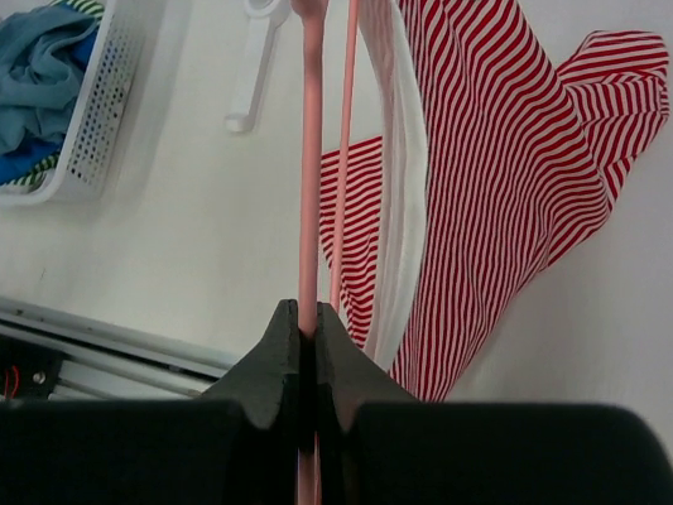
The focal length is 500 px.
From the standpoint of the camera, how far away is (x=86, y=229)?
641 mm

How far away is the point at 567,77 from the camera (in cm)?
49.2

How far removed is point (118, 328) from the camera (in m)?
0.59

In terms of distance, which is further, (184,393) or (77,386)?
(77,386)

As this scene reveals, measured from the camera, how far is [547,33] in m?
0.53

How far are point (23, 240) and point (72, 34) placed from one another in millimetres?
288

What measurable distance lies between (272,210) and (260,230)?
27mm

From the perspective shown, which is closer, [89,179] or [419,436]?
[419,436]

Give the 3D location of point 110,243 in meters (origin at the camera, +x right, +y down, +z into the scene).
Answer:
(-0.292, -0.012, 0.623)

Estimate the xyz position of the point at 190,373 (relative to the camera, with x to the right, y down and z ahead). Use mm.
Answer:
(-164, 135, 547)

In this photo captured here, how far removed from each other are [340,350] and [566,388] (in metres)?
0.41

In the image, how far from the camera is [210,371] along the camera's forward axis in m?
0.54

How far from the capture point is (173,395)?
0.55 metres

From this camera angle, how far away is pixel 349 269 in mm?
504

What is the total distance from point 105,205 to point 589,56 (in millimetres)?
593

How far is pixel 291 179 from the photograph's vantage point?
0.57 m

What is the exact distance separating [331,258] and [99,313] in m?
0.31

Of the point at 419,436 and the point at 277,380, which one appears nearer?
the point at 419,436

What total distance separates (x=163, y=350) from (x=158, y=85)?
1.201ft

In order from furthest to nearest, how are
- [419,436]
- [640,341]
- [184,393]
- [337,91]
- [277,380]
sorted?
[337,91]
[184,393]
[640,341]
[277,380]
[419,436]

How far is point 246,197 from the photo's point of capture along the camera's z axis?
583mm

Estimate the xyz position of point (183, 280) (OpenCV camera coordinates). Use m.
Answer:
(-0.181, 0.034, 0.578)

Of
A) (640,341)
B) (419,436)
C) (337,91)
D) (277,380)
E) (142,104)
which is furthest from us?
(142,104)
